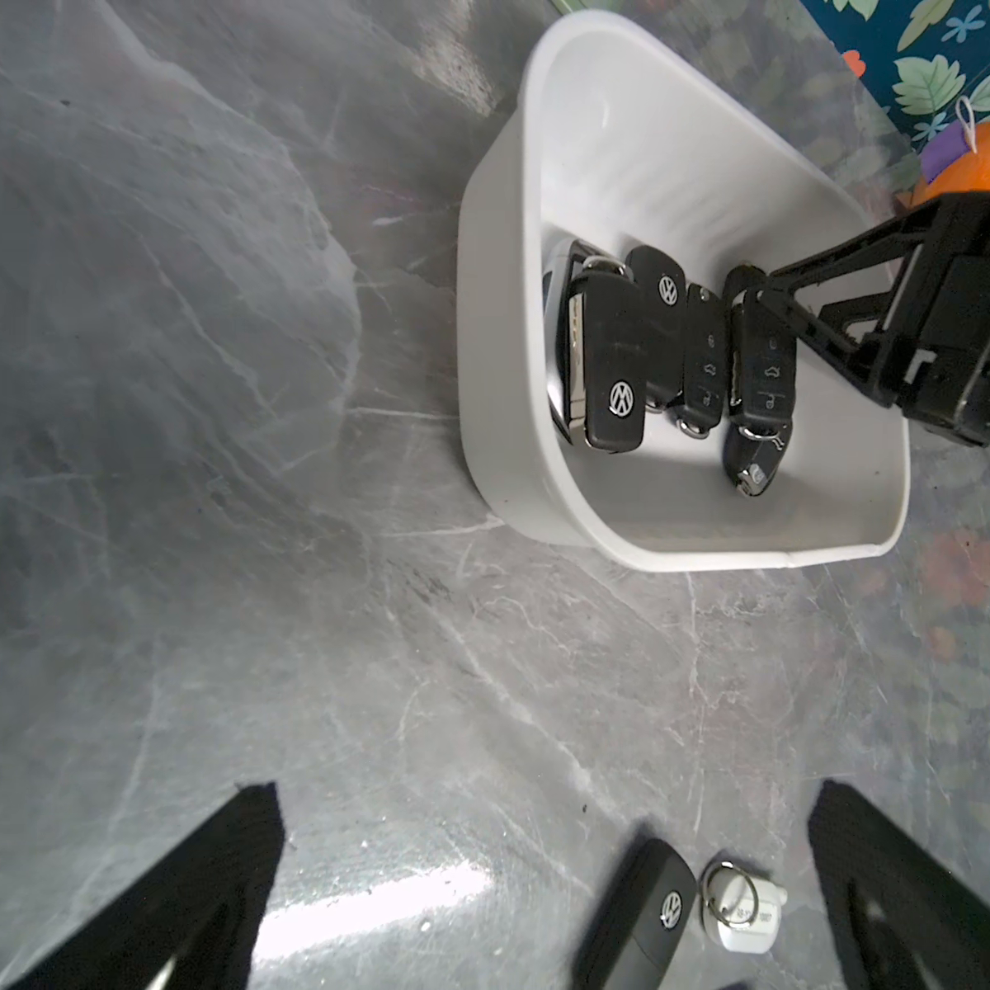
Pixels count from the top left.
lateral correction for the black car key @ column 657, row 273: right
the black car key @ column 657, row 273 forward distance from tips along the approach axis (mm): 200
Wrist-cam up/down from the tool axis toward the black car key @ column 657, row 273: up
